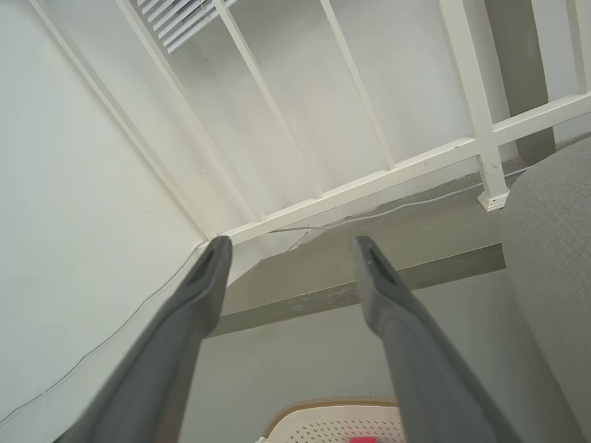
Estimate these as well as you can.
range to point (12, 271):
0.725 metres
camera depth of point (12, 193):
0.707 metres
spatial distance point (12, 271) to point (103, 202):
0.285 metres
